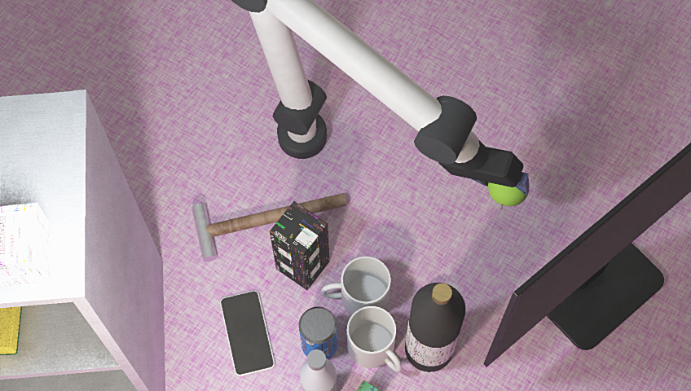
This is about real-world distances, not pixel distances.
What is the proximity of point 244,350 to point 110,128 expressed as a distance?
0.535m

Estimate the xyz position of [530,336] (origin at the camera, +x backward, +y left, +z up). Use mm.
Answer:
(-1999, -336, -256)

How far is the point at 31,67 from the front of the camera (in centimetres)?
223.2

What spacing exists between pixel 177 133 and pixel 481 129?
0.600 m

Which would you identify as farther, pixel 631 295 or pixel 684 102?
pixel 684 102

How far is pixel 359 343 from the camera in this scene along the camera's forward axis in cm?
199.1

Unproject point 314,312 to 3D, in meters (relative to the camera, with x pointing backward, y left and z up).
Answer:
(-1.892, 0.052, -0.201)

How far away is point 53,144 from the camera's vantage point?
1428 millimetres

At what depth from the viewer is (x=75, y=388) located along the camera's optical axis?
1.946 m

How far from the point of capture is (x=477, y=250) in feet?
6.782

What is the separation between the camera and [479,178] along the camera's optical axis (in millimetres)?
1855

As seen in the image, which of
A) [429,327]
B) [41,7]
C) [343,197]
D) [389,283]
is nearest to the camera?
[429,327]

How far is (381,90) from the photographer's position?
1709 millimetres

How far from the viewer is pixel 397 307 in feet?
6.635

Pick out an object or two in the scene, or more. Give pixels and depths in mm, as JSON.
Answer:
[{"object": "monitor", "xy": [587, 257], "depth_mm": 1676}, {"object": "bottle", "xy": [433, 326], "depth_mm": 1751}]

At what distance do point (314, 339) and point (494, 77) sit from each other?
689 millimetres

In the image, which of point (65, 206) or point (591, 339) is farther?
point (591, 339)

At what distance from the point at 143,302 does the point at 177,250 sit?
28.2 cm
